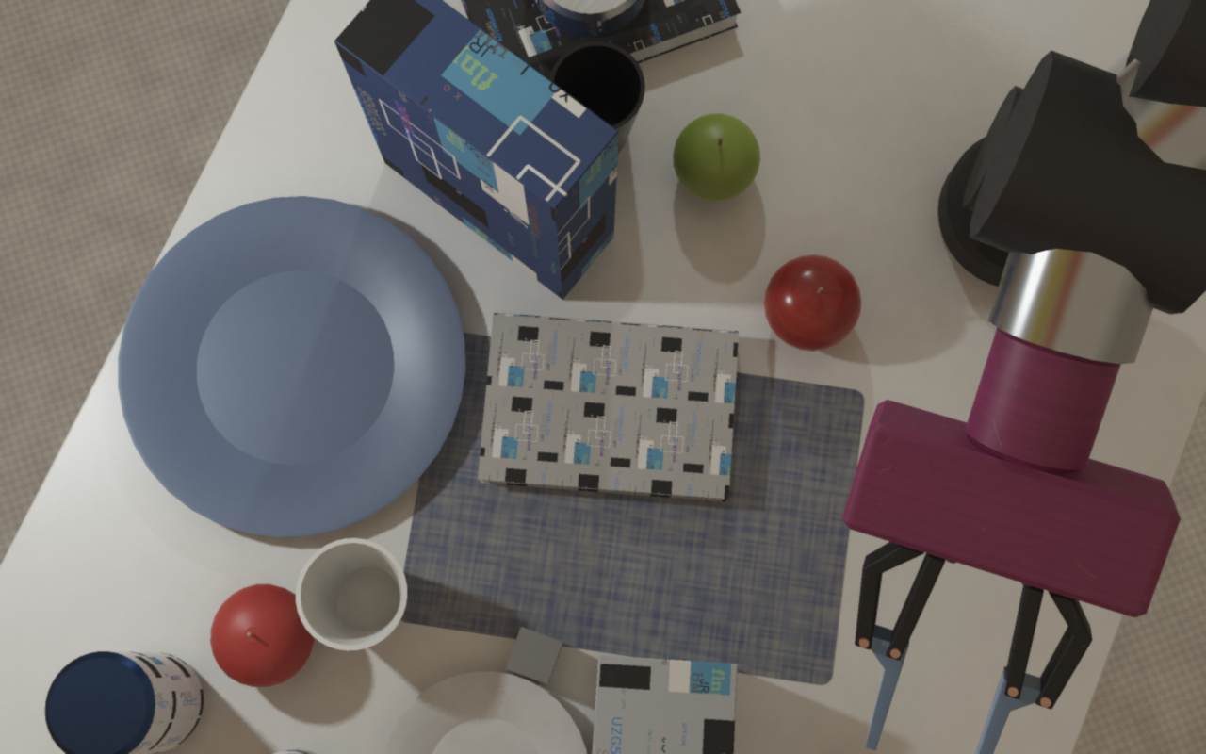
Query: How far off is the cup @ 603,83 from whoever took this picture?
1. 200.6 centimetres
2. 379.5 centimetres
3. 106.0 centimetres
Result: 3
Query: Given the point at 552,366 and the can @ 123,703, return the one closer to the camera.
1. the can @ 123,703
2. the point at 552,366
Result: 1
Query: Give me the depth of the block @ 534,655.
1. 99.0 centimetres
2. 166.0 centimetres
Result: 1
